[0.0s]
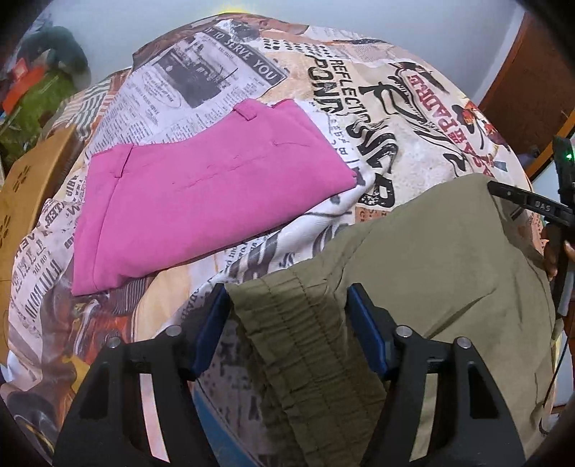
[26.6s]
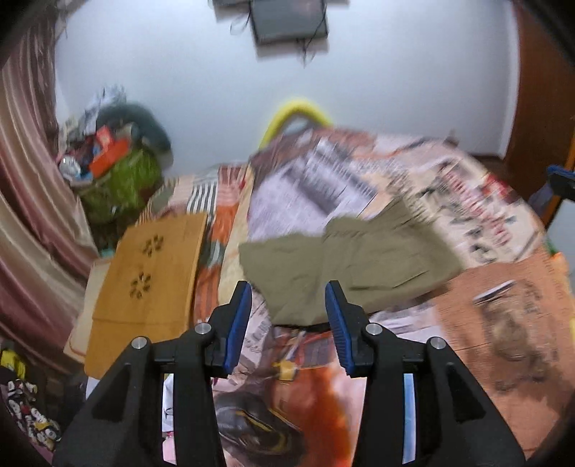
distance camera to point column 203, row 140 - 1292 mm
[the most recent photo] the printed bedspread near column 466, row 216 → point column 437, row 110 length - 1421 mm
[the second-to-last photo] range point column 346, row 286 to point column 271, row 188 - 75 mm
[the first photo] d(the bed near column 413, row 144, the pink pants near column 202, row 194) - 202 mm
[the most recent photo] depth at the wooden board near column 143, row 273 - 478 mm
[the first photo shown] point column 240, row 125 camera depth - 192 mm
